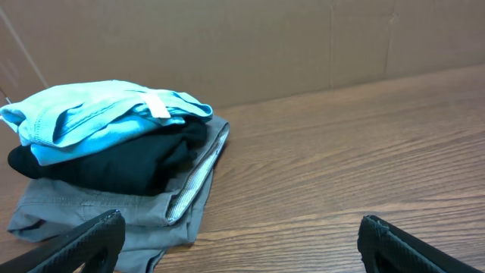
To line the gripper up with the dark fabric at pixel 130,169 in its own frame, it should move 0.120 metres left and 0.074 metres down.
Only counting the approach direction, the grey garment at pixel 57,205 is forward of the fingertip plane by 0.151 metres.
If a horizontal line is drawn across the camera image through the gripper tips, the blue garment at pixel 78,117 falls above it.
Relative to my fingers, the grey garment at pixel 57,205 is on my left.
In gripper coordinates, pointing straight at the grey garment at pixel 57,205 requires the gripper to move down.
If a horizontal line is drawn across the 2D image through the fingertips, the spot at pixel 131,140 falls above it.
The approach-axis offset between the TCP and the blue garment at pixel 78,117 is 0.171 metres.
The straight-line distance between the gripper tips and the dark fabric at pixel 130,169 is 0.204 metres.
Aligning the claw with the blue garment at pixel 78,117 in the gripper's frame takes 0.175 metres left and 0.024 metres down.
